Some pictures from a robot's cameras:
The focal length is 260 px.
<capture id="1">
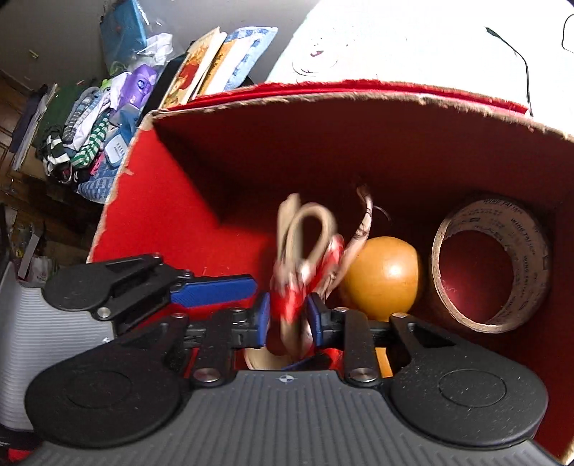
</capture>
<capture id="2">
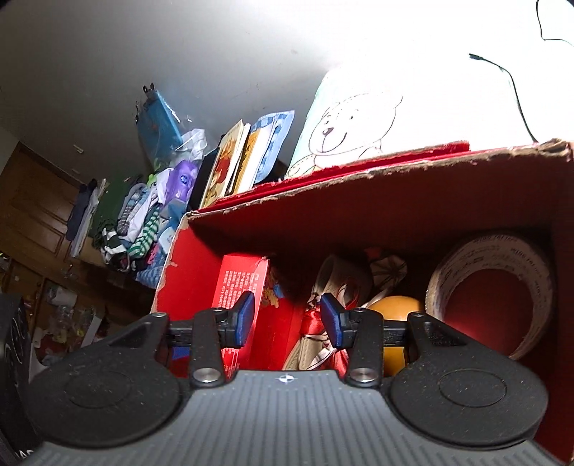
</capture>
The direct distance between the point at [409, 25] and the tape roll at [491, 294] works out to 18in.
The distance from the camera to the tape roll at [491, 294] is 6in.
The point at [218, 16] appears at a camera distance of 16in.
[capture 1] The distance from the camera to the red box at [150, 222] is 7in.
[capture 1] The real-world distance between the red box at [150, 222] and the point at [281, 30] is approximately 21in.
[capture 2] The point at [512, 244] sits 5in from the camera.
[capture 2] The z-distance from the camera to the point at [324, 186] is 5in.
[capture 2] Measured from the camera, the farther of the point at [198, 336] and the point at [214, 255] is the point at [214, 255].
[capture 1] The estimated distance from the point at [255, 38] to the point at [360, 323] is 20in.
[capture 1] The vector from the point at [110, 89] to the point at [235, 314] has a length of 28in.
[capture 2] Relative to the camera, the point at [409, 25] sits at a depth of 13in.
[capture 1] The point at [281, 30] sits 18in from the camera.
